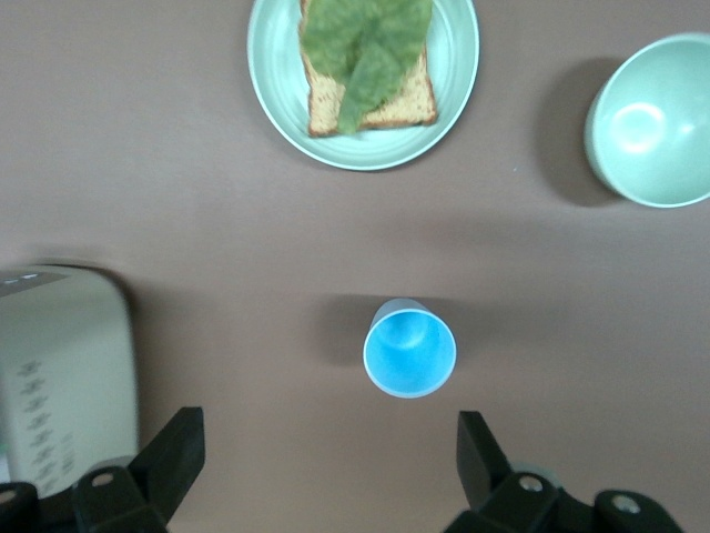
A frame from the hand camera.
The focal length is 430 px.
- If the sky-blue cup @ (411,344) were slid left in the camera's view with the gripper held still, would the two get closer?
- Yes.
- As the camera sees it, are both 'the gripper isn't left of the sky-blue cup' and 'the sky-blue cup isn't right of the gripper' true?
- No.
